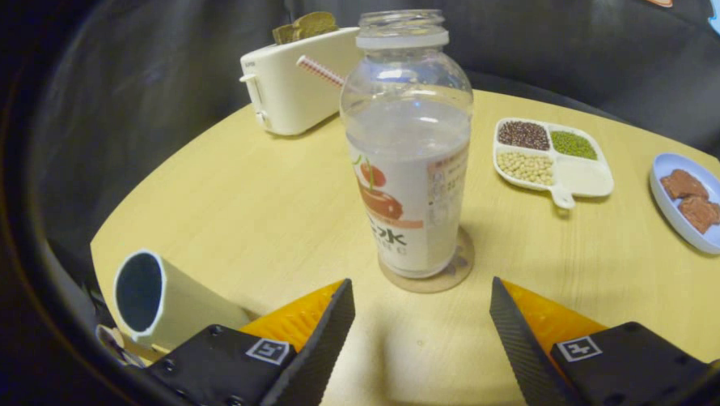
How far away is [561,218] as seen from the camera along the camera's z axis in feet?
0.661

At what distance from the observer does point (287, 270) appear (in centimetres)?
24.7

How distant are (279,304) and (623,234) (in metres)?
0.340

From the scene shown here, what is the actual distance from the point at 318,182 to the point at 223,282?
0.181m

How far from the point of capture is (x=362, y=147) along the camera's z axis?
0.110 meters

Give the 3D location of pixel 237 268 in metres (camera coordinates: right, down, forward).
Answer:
(-0.138, 0.081, 0.261)

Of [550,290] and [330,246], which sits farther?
[330,246]

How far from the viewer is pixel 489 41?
447 millimetres

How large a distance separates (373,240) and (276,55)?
32.2 cm

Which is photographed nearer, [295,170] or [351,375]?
[351,375]

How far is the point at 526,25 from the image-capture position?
35.5 cm

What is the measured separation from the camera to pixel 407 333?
0.176m

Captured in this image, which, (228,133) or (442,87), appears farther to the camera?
(228,133)

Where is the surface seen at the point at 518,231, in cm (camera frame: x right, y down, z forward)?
(14.2, 3.2, 20.8)

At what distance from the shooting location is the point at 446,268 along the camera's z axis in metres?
0.203

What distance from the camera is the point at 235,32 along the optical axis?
0.623 metres

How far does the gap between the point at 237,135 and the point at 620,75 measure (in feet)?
2.677

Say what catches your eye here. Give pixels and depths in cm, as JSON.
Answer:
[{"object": "worktop", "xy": [268, 207], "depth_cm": 32.1}, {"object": "coaster", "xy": [455, 270], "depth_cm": 20.0}]
